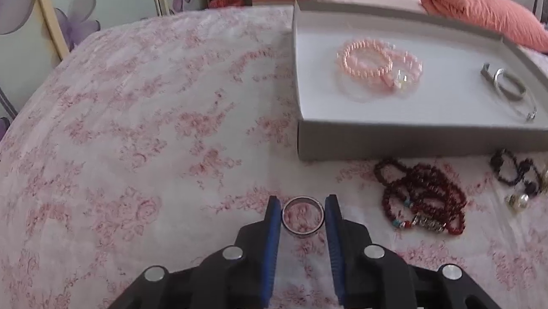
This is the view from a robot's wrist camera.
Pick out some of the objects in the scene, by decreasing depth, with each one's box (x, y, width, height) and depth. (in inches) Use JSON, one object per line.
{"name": "pearl bracelet", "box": [338, 39, 55, 41], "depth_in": 8.7}
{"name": "dark red bead bracelet", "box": [374, 159, 93, 76], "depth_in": 5.6}

